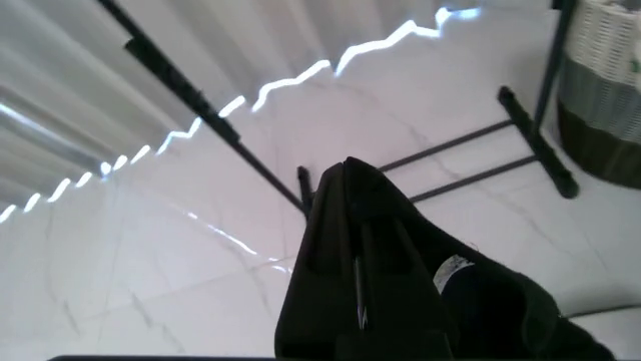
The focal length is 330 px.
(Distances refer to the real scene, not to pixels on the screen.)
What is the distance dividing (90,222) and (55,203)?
1.200ft

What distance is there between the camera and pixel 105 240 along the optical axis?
4.660 feet

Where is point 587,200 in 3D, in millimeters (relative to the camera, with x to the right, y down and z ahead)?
(694, 50, 836)

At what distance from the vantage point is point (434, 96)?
116.6 centimetres

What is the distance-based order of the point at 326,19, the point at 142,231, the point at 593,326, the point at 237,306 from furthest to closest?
the point at 142,231
the point at 326,19
the point at 237,306
the point at 593,326

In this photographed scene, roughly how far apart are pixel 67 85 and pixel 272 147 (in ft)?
2.688

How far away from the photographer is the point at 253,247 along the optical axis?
1132mm

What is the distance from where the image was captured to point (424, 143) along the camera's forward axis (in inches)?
42.94

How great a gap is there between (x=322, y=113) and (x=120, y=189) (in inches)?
40.92

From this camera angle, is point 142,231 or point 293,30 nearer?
point 293,30

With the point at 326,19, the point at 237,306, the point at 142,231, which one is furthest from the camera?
the point at 142,231

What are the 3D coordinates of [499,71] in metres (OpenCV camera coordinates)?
(0.620, -0.376, 1.116)

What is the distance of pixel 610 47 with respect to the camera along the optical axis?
583mm

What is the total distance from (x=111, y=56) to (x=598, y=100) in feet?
4.790

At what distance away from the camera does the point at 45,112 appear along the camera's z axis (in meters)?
1.328

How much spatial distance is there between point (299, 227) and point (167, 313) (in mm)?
549

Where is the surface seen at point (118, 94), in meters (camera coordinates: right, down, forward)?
(-0.816, -0.350, 1.314)

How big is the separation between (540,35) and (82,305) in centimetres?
198.3

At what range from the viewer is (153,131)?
1.522m

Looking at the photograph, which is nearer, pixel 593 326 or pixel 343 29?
pixel 593 326

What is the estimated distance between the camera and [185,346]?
103.0 centimetres

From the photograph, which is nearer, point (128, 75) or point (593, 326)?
point (593, 326)

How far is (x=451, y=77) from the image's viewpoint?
1.178 m
